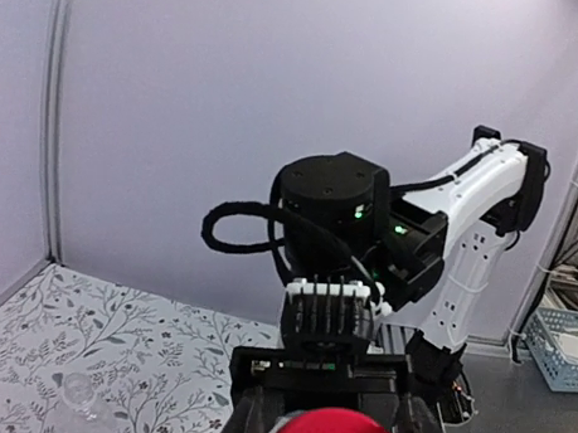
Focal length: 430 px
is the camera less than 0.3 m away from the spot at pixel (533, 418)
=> no
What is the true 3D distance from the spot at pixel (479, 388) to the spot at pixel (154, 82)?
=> 0.812 m
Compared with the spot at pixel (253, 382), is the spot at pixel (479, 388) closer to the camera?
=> no
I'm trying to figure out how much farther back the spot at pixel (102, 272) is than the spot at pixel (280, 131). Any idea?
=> 0.159 m
